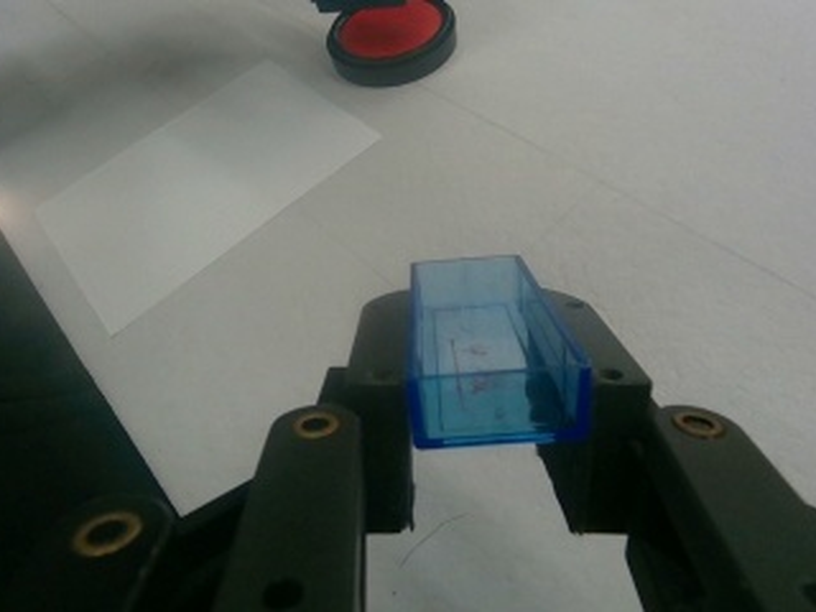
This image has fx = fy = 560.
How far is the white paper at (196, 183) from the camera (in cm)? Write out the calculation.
Real size ≈ 14.4 cm
Edge pixels: (73, 273), (317, 97)
Size in pixels = √((317 − 73)² + (273 − 97)²) = 301 px
Depth = focal length × real size / size in pixels = 560 × 14.4 / 301 = 26.8 cm
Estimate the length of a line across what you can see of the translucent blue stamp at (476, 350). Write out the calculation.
Real size ≈ 2.5 cm
Edge pixels: (412, 354), (580, 346)
Size in pixels = √((580 − 412)² + (354 − 346)²) = 168 px
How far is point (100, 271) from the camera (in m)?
0.25
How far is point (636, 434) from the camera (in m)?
0.07
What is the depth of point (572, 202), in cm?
22.3
